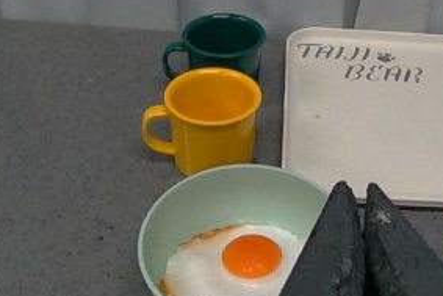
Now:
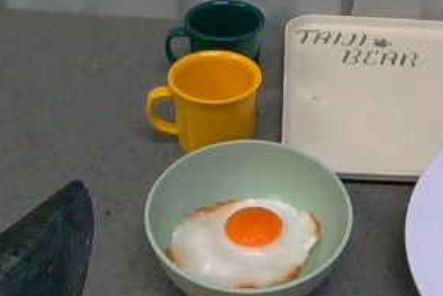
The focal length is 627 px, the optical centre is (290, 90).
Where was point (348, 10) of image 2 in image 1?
[351, 22]
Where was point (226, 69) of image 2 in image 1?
[225, 88]
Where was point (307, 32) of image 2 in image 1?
[309, 45]
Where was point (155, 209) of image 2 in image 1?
[149, 237]
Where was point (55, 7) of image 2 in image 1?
[51, 17]
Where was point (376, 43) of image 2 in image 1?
[380, 57]
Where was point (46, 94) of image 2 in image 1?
[39, 110]
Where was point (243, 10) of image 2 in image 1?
[243, 24]
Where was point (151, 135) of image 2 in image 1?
[146, 154]
